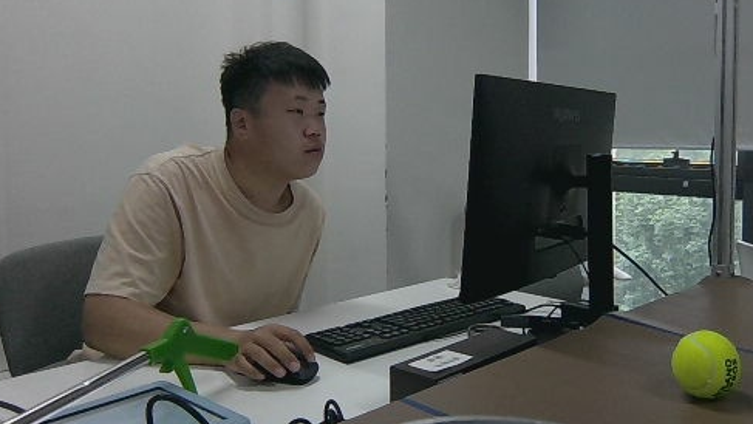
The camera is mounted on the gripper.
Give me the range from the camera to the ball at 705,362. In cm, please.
71.7 cm

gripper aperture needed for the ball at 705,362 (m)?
0.067 m

